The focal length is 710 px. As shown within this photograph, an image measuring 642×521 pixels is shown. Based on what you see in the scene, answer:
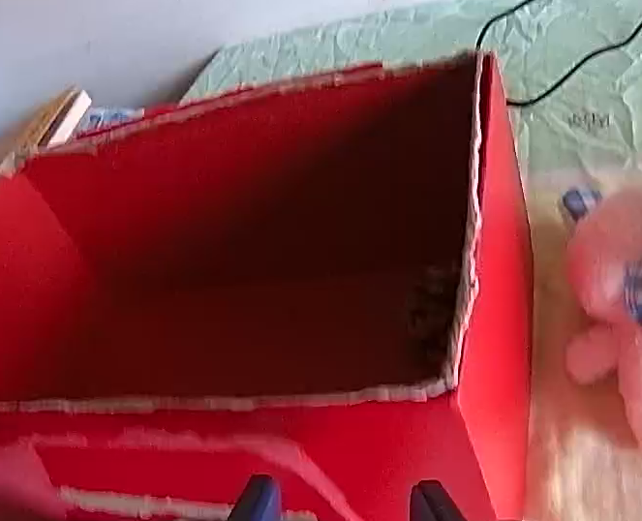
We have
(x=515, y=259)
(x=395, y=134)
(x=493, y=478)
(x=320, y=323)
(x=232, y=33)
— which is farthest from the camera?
(x=232, y=33)

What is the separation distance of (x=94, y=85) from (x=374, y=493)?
2.557ft

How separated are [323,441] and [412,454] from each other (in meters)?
0.03

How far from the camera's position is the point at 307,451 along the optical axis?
8.68 inches

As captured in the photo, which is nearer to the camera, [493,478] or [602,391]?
[493,478]

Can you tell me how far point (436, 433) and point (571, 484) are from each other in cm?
12.6

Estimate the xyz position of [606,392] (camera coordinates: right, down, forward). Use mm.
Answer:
(133, 60, 315)

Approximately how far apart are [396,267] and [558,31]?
0.30m

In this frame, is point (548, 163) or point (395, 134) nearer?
point (395, 134)

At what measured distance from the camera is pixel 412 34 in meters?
0.66

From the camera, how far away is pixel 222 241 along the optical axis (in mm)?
442

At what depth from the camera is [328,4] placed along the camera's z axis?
2.413 ft

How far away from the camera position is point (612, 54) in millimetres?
524

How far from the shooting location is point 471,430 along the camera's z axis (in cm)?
19.8

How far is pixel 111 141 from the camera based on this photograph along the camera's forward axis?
40.2 centimetres

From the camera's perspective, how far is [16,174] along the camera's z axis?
428mm

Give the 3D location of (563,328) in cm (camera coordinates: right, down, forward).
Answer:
(12.2, 3.4, 35.1)

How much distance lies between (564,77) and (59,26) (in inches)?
24.42

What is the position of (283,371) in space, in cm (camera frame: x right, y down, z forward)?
(-2.1, 6.1, 40.0)

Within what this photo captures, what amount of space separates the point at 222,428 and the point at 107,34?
2.364 feet

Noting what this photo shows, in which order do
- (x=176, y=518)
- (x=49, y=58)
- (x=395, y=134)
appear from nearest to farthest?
(x=176, y=518)
(x=395, y=134)
(x=49, y=58)

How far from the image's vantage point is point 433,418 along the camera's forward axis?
0.20m

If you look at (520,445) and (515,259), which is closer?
(520,445)
